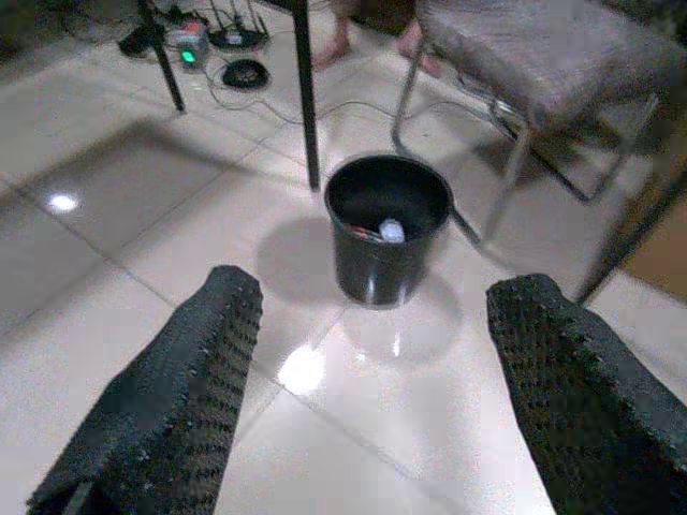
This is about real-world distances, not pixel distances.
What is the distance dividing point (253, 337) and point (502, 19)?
0.99 meters

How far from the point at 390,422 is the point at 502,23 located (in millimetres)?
810

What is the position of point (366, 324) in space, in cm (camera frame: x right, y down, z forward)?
(4.7, 15.1, 89.7)

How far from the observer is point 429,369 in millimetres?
839

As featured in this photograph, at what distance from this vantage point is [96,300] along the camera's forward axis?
92.4cm

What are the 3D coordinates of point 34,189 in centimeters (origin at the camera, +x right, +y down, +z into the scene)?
(-80.9, -16.2, 113.4)

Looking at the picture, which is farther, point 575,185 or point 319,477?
point 575,185

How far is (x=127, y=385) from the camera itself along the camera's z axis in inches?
2.34

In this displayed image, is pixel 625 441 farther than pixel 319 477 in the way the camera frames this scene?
No

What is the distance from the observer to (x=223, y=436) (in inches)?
3.01

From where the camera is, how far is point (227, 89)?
4.637 feet

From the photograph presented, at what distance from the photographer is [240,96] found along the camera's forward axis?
139.2 cm

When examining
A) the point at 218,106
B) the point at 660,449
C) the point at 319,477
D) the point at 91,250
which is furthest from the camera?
the point at 218,106

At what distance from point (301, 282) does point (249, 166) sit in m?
0.41

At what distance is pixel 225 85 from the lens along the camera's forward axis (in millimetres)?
1427

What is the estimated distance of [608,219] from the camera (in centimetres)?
106.2

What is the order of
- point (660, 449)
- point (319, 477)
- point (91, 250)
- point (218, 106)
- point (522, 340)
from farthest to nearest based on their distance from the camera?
point (218, 106)
point (91, 250)
point (319, 477)
point (522, 340)
point (660, 449)

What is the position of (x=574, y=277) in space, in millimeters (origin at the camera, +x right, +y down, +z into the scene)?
(510, 58, 958)

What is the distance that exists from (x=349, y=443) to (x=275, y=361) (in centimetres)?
20.9

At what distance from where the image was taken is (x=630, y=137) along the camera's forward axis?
38.01 inches

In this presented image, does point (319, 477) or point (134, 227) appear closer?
point (319, 477)

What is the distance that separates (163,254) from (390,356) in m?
0.56

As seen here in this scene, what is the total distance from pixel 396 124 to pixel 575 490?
1196mm
